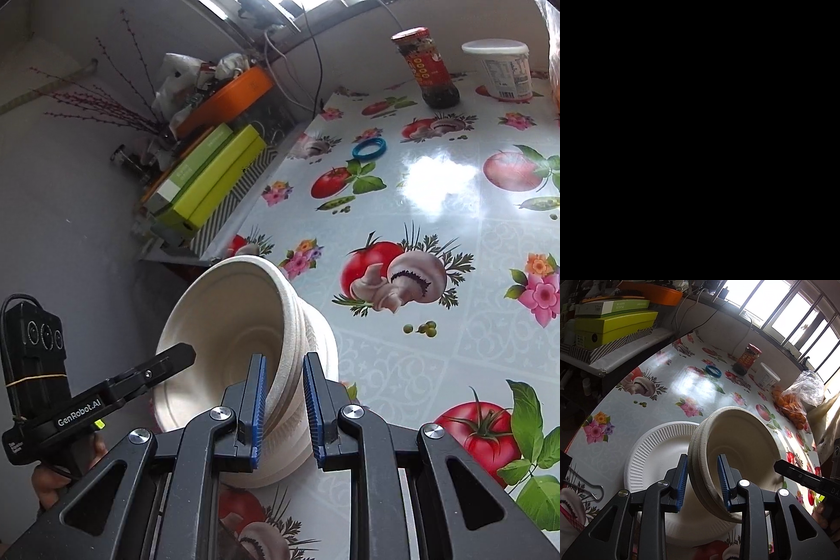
<question>What depth does the camera see the point at [778, 458] at in m?</question>
<answer>0.153</answer>
<question>the camera and the white tub seen at [767, 375] less than 0.4 meters apart?</question>
<answer>no</answer>
<question>Which is farther away in this picture, the white ribbed paper plate seen at [659, 452] or the red-labelled sauce jar seen at [747, 359]?</question>
<answer>red-labelled sauce jar</answer>
<question>is the camera less than 0.2 meters away from the point at [662, 390]</question>
<answer>no</answer>
<question>Between the point at [793, 441] and the point at [681, 381], which is further from where the shot was taken?</question>
<answer>point at [793, 441]</answer>
